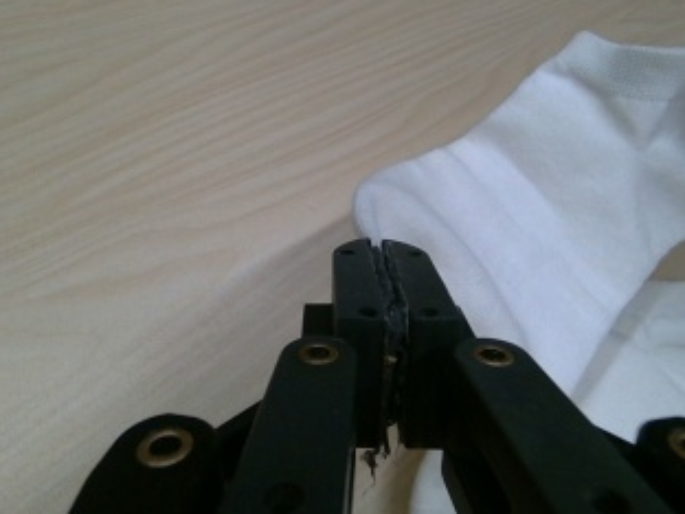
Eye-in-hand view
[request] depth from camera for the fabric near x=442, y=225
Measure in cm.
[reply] 11.7
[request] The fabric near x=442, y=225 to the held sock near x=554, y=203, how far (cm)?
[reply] 5.3
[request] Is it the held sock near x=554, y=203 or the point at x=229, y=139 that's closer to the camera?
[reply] held sock near x=554, y=203
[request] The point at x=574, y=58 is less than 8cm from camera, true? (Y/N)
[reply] N.
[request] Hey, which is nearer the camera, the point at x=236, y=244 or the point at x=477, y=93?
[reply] point at x=236, y=244
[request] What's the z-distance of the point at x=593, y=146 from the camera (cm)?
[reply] 16.2
